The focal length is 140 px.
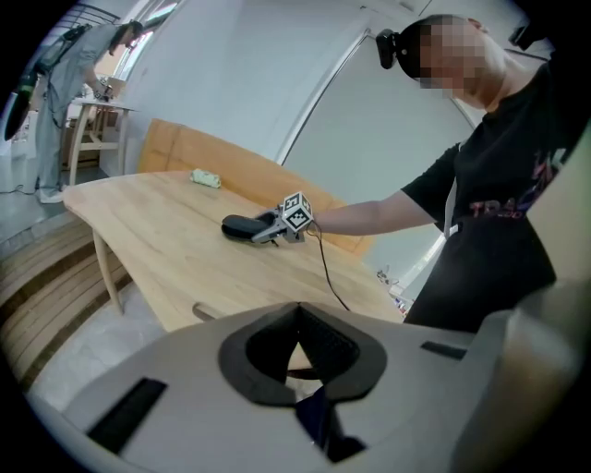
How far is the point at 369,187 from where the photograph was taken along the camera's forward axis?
36.99 inches

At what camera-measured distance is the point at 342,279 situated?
56.6 cm

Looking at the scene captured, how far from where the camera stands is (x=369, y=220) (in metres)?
0.372

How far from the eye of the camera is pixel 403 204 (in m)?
0.324

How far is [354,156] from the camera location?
0.869 m

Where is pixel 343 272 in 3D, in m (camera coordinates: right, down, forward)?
(0.226, 0.164, 0.628)

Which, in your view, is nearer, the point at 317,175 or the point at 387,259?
the point at 317,175

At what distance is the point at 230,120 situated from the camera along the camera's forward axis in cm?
68.2

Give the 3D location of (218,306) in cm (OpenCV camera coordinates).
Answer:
(-14.6, 13.1, 23.1)

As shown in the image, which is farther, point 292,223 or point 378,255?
point 378,255

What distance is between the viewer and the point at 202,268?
0.912 feet

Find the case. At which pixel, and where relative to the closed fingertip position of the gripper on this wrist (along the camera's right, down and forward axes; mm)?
[240, 226], offset (-174, -86, 297)

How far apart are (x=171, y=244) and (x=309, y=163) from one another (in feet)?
3.054

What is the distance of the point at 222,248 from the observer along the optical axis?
367 mm

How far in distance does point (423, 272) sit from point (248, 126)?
200.1 cm

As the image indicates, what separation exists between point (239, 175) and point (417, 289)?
2.038 metres

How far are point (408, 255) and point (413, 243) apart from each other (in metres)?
0.123

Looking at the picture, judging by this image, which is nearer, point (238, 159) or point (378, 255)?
point (238, 159)
